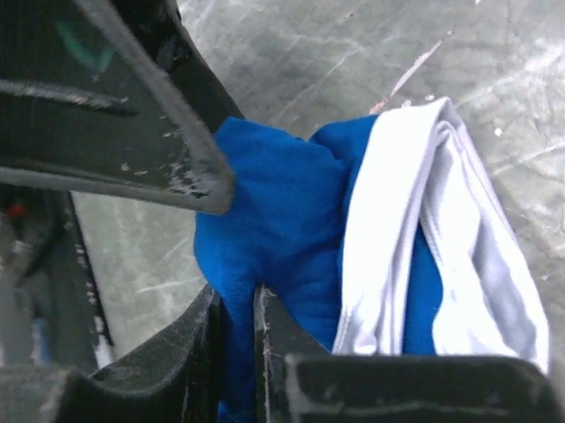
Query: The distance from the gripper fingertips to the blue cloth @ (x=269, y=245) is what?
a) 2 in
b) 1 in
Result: b
